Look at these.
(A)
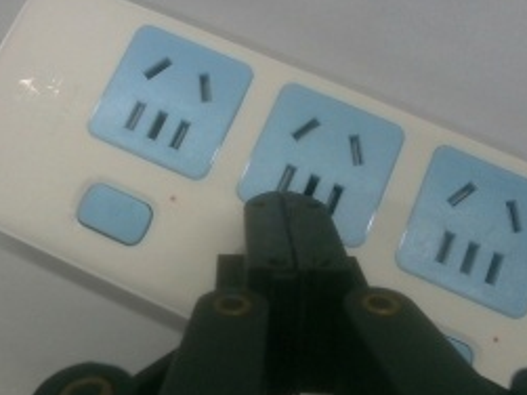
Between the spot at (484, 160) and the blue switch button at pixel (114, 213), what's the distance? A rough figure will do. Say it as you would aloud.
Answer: Nine centimetres.
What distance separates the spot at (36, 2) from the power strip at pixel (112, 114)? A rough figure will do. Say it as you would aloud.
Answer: Four centimetres.
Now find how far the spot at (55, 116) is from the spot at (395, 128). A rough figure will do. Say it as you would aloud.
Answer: Nine centimetres.
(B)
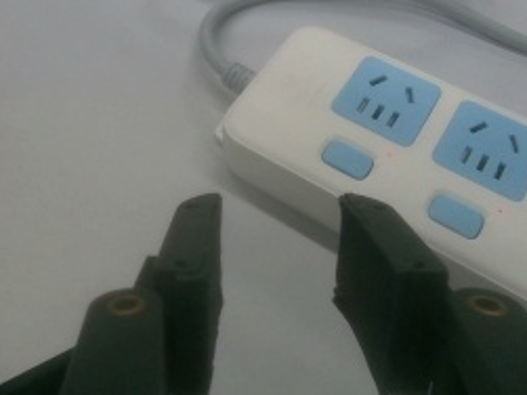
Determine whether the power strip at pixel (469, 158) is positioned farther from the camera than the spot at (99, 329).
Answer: Yes.
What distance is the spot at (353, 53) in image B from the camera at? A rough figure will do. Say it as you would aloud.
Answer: Nineteen centimetres.
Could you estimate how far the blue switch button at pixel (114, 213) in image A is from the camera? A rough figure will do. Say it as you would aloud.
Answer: Eleven centimetres.
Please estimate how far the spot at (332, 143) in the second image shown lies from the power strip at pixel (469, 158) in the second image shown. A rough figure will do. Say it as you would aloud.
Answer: Five centimetres.
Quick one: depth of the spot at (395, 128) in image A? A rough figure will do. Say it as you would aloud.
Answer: Twelve centimetres.
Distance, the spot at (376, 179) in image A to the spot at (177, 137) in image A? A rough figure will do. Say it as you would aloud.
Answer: Five centimetres.
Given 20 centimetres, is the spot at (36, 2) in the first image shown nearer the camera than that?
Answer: Yes.
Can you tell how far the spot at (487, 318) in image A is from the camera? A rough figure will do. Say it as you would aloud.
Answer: Eleven centimetres.
